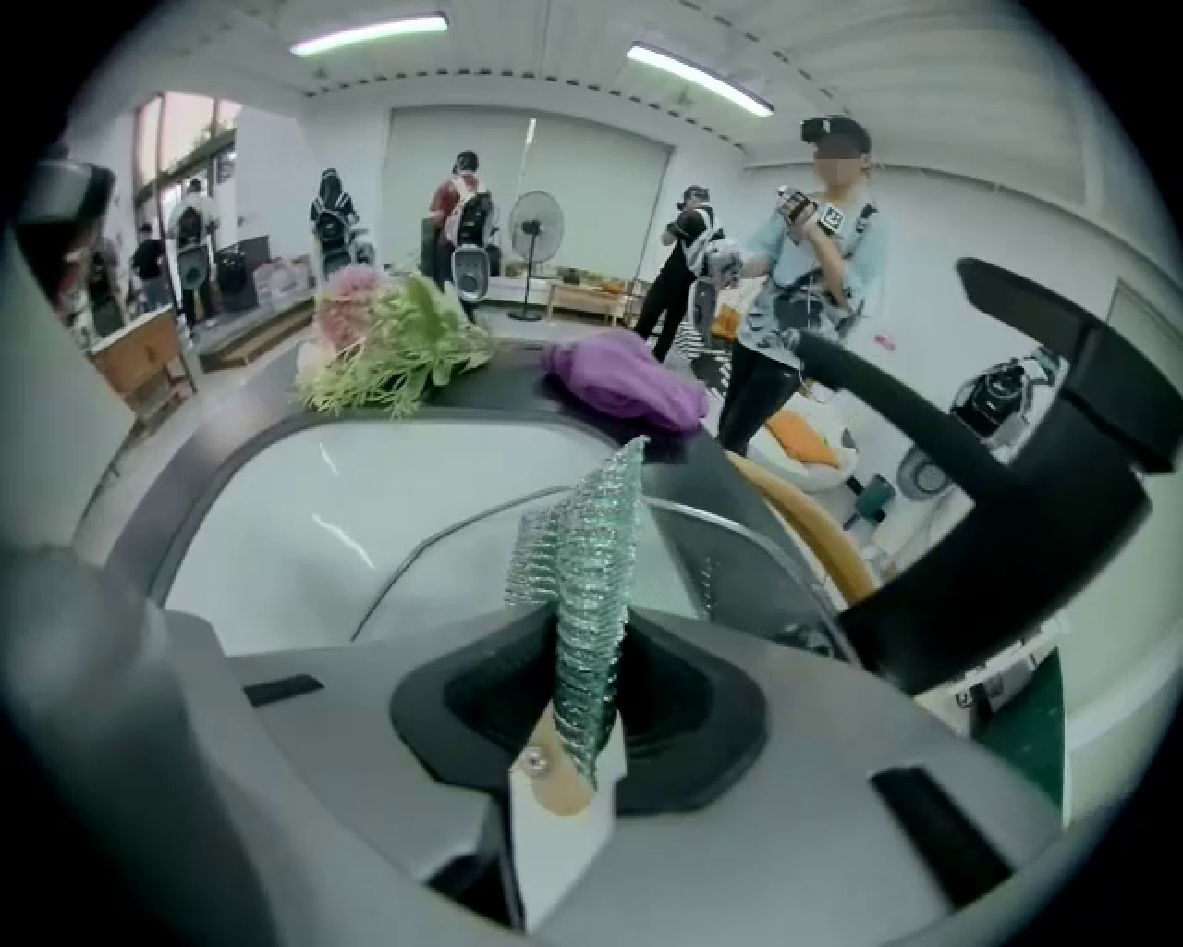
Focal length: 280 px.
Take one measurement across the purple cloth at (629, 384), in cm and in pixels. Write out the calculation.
True size ≈ 13.0 cm
Edges: (570, 340), (691, 431)
Size in the image = sqrt((691 - 570)^2 + (431 - 340)^2) = 151 px
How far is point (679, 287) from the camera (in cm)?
202.8
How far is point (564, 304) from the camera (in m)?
3.260
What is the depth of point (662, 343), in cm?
245.3
